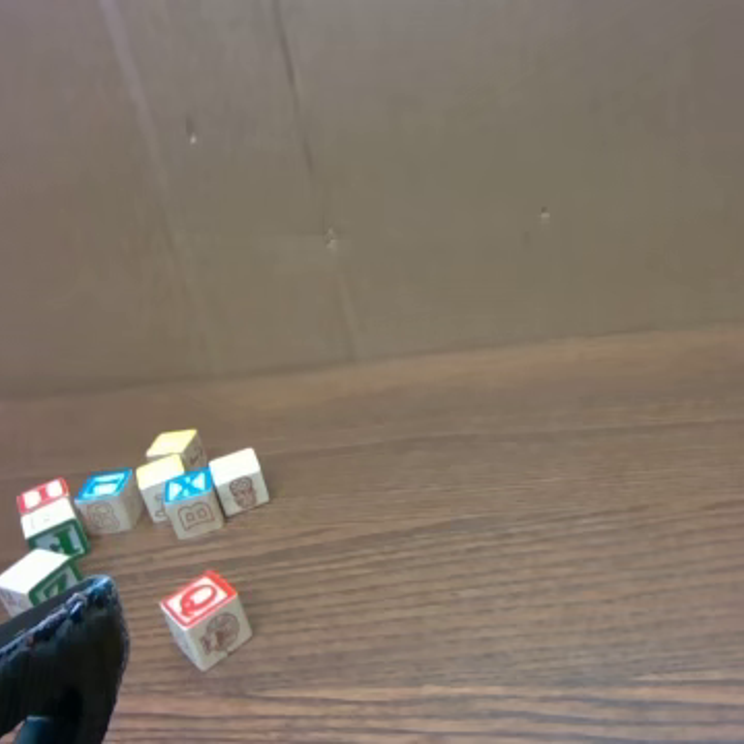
how much to nudge the hand left or right for the red-lettered block at (205, 610)
Use a full sentence.
=> The lateral move that lines the hand up with the red-lettered block at (205, 610) is 120 mm to the left.
Along the gripper's pointing direction, how far is the fingertip plane from the red-lettered block at (205, 610)? Use a full sentence.
=> In the gripper's forward direction, the gap from the tips to the red-lettered block at (205, 610) measures 179 mm.
